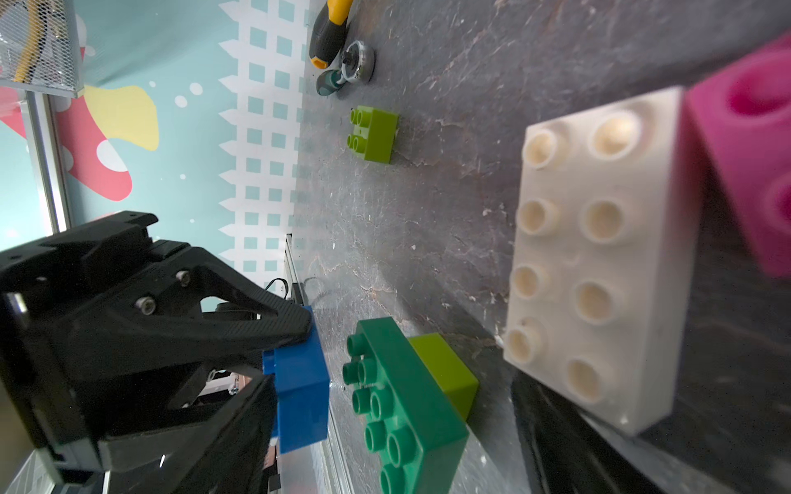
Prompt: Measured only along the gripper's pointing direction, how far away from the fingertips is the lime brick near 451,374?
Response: 1.9 cm

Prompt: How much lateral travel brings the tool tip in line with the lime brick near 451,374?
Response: right by 2.6 cm

